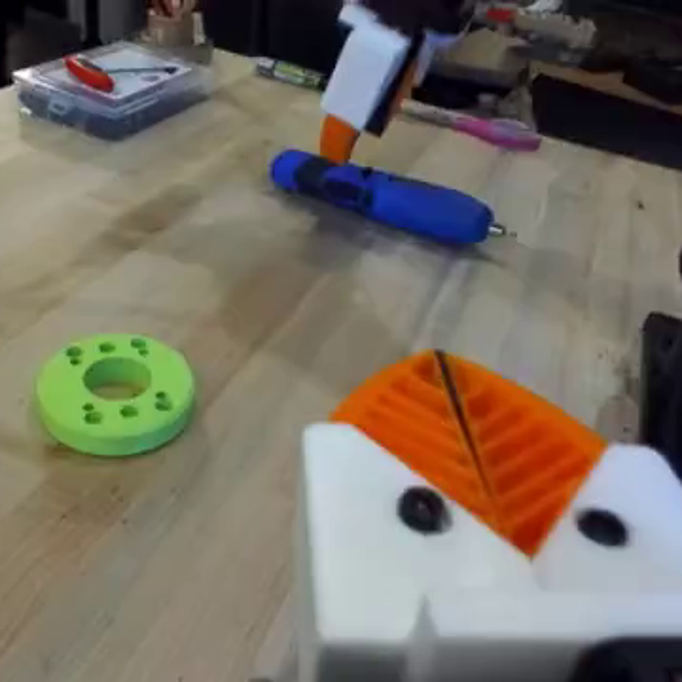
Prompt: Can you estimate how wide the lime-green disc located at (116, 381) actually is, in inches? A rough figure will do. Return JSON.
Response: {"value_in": 3}

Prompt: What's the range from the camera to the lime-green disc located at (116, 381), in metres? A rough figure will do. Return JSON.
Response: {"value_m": 0.41}

